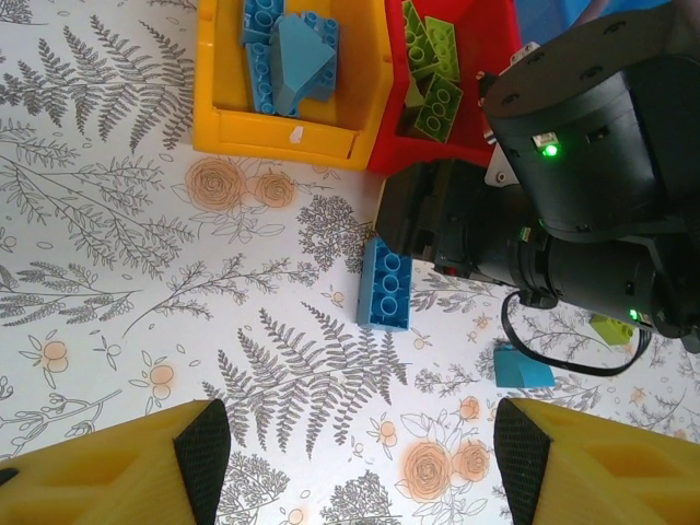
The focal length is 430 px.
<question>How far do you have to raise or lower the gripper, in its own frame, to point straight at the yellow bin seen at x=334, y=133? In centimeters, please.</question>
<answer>2.4 centimeters up.</answer>
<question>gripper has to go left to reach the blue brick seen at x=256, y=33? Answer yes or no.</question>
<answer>Yes.</answer>
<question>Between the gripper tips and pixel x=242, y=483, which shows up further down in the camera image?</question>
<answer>Pixel x=242, y=483.</answer>
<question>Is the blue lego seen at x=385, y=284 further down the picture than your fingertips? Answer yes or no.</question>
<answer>No.</answer>
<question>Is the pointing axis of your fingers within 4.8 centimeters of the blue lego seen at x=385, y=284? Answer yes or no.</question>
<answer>No.</answer>
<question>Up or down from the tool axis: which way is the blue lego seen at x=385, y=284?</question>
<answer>Down.</answer>
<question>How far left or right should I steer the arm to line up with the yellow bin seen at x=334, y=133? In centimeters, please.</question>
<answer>1.6 centimeters left.</answer>
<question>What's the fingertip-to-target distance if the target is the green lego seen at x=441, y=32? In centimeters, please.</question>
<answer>~40.0 centimeters.</answer>
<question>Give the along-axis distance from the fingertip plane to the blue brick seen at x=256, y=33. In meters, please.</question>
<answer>~0.276 meters.</answer>
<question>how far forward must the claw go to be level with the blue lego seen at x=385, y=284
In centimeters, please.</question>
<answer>~19.9 centimeters.</answer>
